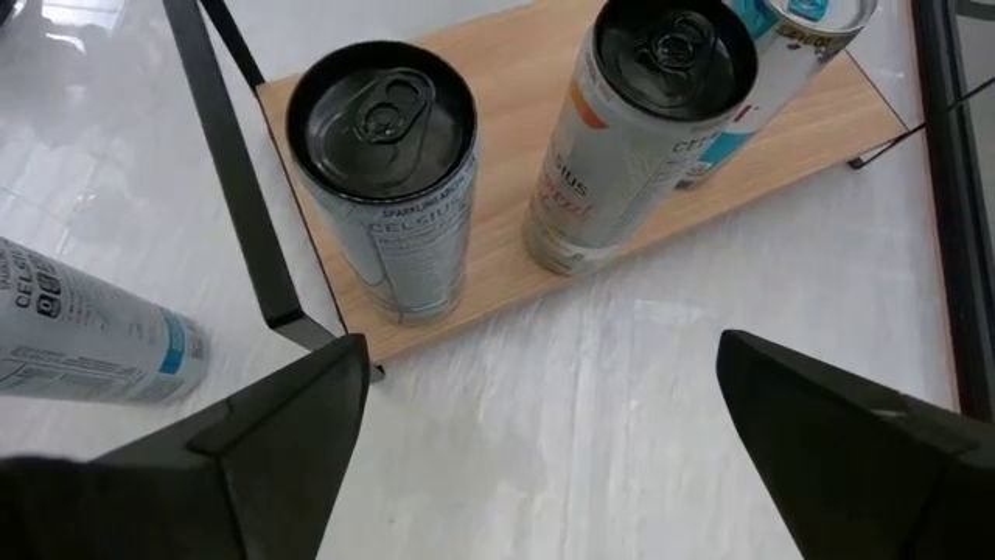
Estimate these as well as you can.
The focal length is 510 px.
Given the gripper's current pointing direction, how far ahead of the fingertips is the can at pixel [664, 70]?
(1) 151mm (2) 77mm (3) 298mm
2
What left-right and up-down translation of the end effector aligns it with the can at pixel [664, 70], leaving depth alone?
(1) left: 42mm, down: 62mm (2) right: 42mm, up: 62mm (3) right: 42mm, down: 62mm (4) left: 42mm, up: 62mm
2
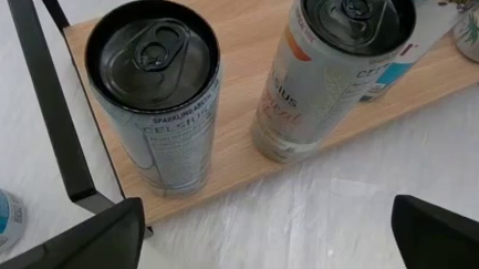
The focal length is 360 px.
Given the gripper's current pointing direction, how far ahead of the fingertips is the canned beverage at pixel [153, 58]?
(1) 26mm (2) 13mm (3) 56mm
3
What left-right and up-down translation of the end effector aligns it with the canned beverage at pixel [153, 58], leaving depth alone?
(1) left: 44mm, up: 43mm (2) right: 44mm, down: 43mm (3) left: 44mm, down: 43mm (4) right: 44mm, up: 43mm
1
